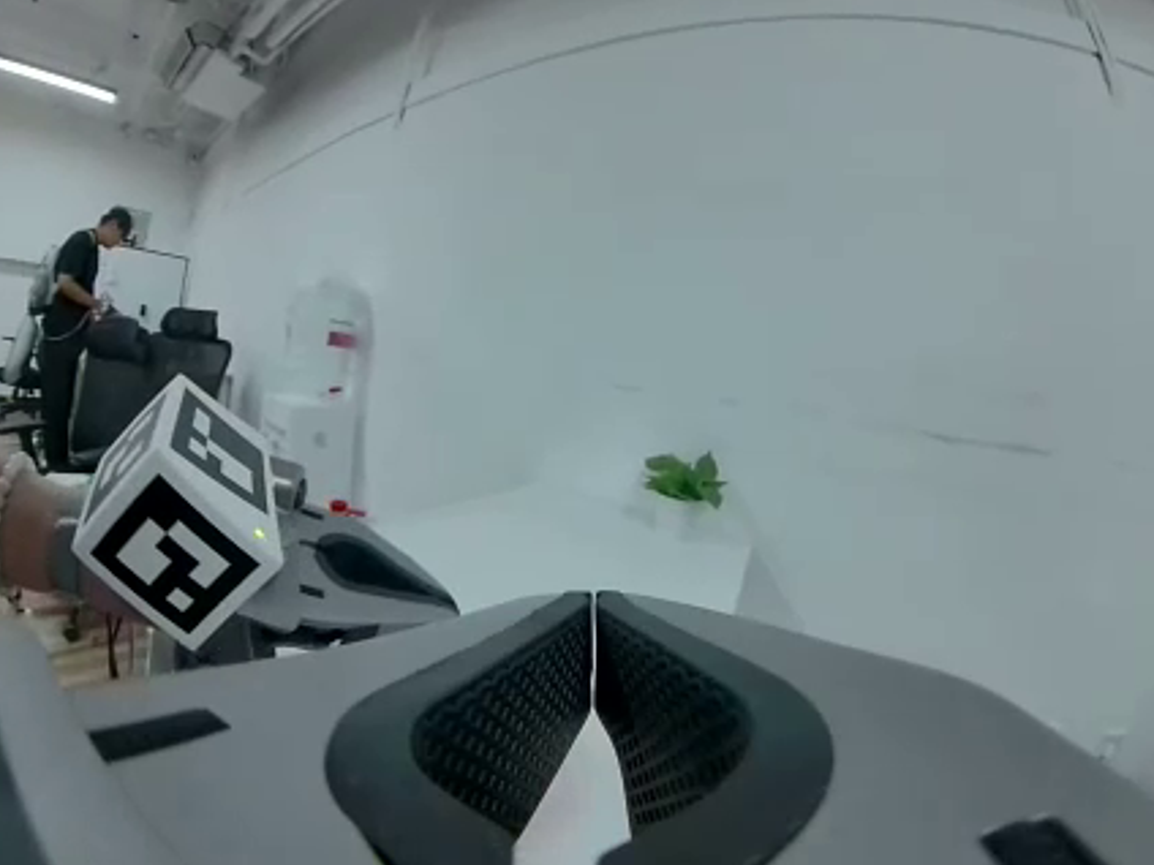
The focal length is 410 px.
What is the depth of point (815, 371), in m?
0.841
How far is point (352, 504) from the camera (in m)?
1.477
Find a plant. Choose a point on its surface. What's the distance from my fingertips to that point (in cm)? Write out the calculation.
Where the fingertips would meet: pixel (585, 577), depth ≈ 10.7 cm
Plant: pixel (681, 480), depth ≈ 85.0 cm
Ahead = object depth - fingertip depth = 85.0 - 10.7 = 74.3 cm
Right of the fingertips ≈ 15.7 cm
Down from the fingertips ≈ 15.0 cm
Total distance = sqrt(ahead^2 + right^2 + down^2) = sqrt(74.3^2 + 15.7^2 + 15.0^2) = 77.4 cm
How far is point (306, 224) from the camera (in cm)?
175.5
